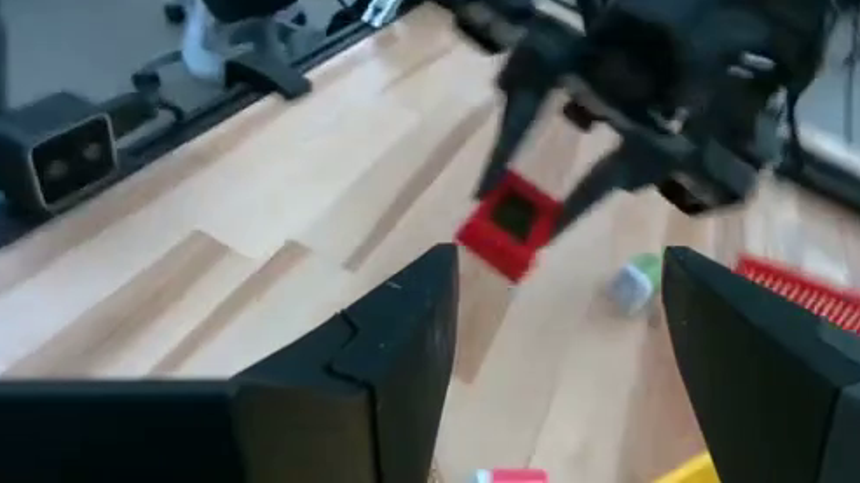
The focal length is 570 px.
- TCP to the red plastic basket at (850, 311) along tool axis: 9.4 in
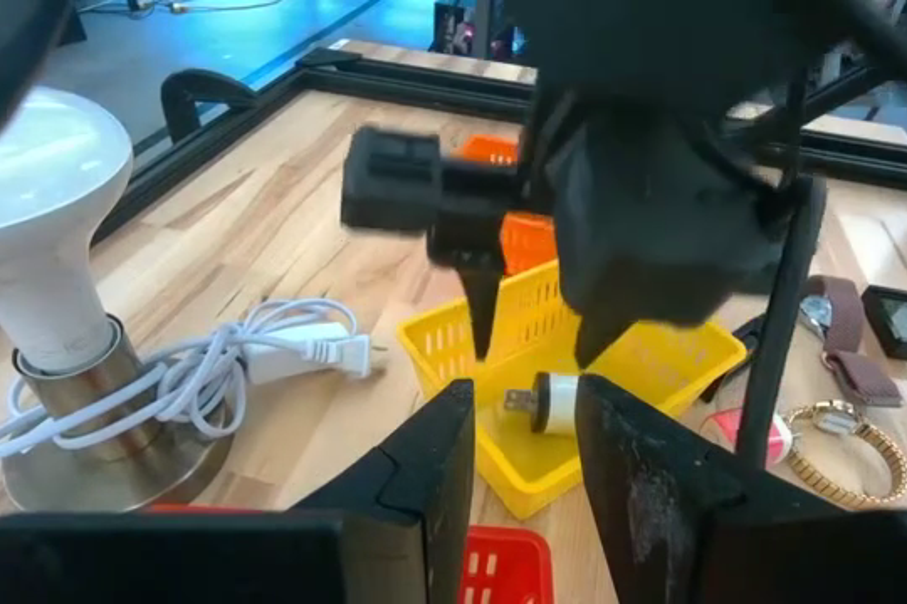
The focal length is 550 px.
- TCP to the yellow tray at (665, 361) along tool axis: 7.8 in
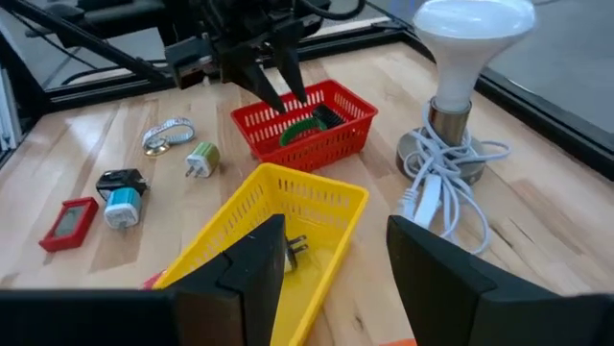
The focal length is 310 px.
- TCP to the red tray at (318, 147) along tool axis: 9.9 in
